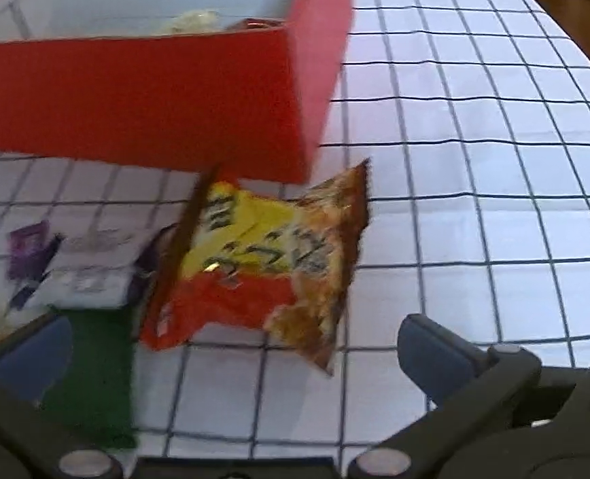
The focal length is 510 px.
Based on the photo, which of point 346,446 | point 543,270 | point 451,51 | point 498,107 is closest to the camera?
point 346,446

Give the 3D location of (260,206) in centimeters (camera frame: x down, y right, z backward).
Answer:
(-1.4, -1.4, -21.0)

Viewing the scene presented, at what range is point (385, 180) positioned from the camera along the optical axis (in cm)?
29.6

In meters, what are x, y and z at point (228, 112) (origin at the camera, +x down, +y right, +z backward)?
(-0.066, -0.034, -0.256)

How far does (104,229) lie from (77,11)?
28.0 centimetres

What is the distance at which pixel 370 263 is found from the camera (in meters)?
0.26

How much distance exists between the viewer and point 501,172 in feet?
0.95

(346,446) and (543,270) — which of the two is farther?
(543,270)

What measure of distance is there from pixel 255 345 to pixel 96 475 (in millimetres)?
185

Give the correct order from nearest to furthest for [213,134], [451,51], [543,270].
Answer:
[543,270]
[213,134]
[451,51]

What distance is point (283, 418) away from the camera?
21.4 centimetres

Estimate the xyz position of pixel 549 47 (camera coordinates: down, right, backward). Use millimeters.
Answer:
(-158, 224, -374)

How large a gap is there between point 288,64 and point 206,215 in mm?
81

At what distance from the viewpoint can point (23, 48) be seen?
24.2cm

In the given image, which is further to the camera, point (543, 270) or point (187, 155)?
point (187, 155)

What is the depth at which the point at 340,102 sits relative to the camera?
344 millimetres

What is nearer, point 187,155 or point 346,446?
point 346,446

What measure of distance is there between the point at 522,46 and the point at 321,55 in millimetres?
203

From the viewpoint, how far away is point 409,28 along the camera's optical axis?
0.40 m

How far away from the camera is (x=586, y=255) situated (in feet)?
0.82

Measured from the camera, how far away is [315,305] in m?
0.20

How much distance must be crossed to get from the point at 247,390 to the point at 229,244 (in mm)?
71

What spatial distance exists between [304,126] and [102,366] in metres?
0.16
